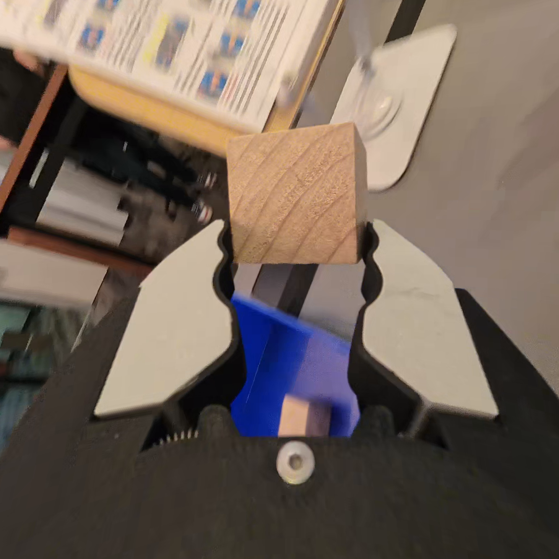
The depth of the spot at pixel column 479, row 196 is 290 mm.
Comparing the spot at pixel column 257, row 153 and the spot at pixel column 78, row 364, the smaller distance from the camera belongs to the spot at pixel column 78, row 364.
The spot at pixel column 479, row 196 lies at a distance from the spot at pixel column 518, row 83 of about 127 mm.
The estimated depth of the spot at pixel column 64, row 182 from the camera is 3335 mm.
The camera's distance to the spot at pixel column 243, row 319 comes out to 429 mm.
